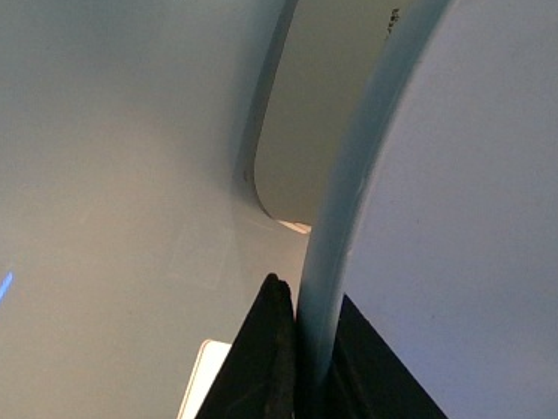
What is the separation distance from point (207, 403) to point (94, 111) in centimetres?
32.6

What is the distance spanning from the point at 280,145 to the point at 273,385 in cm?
35.0

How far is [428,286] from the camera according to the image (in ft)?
0.437

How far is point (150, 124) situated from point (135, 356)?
0.156m

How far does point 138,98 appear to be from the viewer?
15.22 inches

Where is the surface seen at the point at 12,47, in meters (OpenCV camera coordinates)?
(-0.154, -0.094, 0.331)

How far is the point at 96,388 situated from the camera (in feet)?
1.261

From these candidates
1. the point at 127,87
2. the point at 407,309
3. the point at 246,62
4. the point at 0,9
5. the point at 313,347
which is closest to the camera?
the point at 313,347

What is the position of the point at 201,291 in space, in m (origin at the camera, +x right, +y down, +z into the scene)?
(-0.056, 0.058, 0.433)

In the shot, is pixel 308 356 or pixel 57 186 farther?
pixel 57 186

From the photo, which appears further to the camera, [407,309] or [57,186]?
[57,186]

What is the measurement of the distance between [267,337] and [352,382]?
0.013m

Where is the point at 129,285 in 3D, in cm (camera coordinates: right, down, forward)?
(-9.9, 5.0, 39.5)

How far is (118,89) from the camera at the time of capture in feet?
1.237

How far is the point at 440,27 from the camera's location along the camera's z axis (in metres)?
0.082

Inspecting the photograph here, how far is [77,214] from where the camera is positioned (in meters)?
0.366

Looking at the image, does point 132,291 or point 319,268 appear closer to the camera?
point 319,268

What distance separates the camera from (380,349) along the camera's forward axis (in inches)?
3.23

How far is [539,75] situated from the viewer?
0.451 ft

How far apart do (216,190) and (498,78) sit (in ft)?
1.046

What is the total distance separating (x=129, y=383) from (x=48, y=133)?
174 millimetres

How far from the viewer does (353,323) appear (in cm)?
8.6

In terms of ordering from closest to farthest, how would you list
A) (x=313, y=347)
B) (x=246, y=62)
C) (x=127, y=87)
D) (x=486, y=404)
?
(x=313, y=347), (x=486, y=404), (x=127, y=87), (x=246, y=62)
